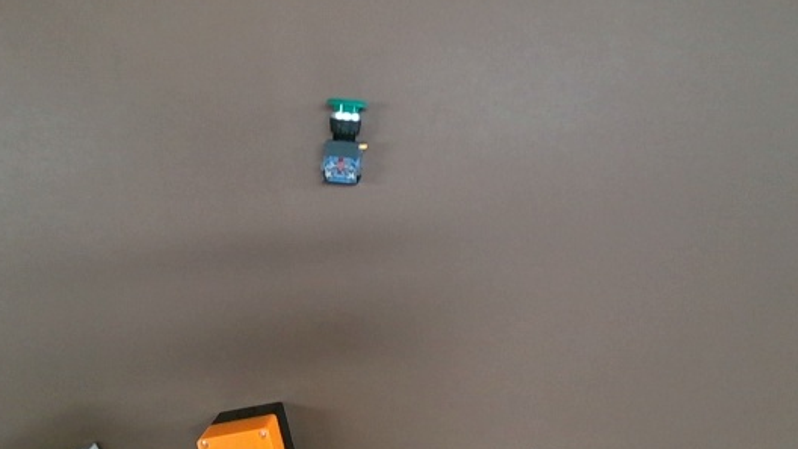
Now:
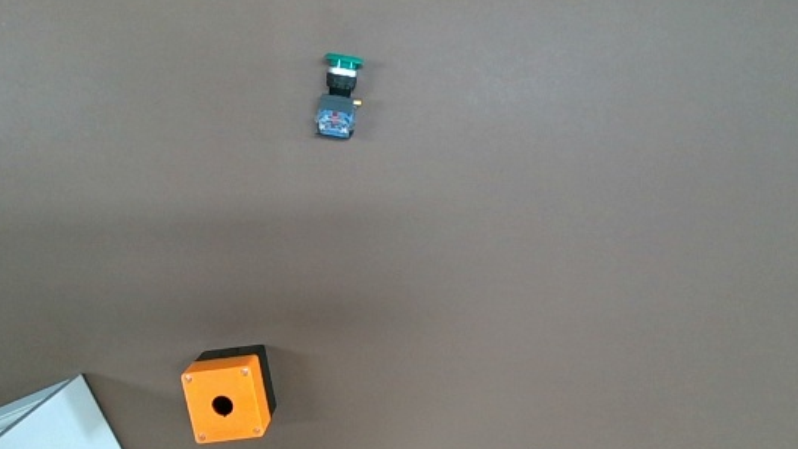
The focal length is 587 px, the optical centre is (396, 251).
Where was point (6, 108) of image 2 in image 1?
[8, 176]
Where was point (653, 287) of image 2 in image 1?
[688, 318]
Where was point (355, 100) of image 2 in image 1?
[361, 144]
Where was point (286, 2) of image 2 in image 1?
[284, 49]
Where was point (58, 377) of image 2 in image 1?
[71, 447]
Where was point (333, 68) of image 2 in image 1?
[336, 113]
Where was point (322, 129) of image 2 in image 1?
[328, 176]
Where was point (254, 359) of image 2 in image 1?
[272, 419]
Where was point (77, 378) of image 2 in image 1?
[91, 448]
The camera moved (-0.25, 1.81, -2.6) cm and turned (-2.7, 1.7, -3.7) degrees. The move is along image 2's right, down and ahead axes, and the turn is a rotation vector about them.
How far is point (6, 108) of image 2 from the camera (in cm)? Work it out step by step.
In image 1: (8, 176)
Lens distortion: small
Without the rotation = (8, 176) rotated by (2.7, -1.7, 3.7) degrees = (-14, 120)
Parallax in x = -14 - 6 = -20 px
Pixels from centre = -14 - 396 = -410 px
Depth = (focal length * move right - pixels from centre * move ahead) / parallax = (587 * (-0.25) - (-410) * (-2.6)) / (-20) = (-146.75 - 1066) / (-20) = -1212.75 / (-20) = 60.6 cm
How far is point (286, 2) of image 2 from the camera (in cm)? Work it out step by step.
In image 1: (284, 49)
Lens distortion: small
Without the rotation = (284, 49) rotated by (2.7, -1.7, 3.7) degrees = (278, 9)
Parallax in x = 278 - 286 = -8 px, too small to triangulate
Estimated depth: about 57.2 cm
